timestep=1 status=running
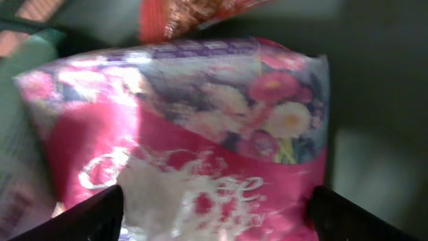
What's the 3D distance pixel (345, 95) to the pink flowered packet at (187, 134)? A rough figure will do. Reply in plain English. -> My estimate is 90mm.
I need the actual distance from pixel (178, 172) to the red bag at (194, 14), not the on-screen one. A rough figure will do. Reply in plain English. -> About 71mm apart.
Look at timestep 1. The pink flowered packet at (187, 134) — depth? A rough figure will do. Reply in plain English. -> Estimated at 88mm.
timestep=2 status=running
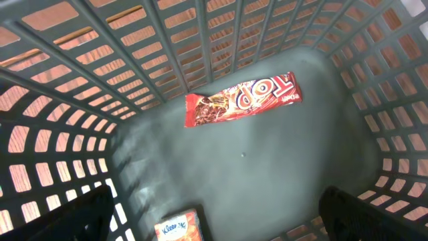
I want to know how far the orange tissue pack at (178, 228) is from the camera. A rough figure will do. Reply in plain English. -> Depth: 274mm.
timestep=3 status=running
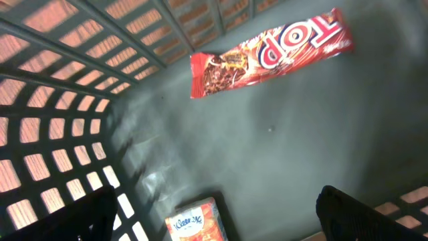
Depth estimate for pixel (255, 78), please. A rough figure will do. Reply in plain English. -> 230mm or so.
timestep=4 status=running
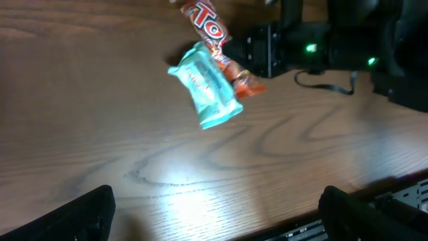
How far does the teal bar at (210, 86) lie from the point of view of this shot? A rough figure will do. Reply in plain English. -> The camera is 310mm from the teal bar at (210, 86).
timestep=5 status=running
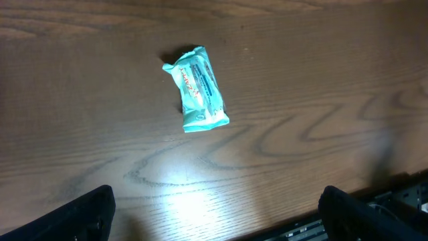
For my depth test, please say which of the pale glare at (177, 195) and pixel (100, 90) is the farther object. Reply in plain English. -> That's the pale glare at (177, 195).
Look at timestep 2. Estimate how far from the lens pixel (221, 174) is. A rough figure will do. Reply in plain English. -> 312mm or so.
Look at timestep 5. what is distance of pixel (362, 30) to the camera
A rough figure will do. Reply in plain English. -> 418mm from the camera.
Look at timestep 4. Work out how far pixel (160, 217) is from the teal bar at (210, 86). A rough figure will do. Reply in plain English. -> That's roughly 229mm.
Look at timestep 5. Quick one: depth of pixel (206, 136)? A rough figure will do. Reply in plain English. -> Depth: 359mm.
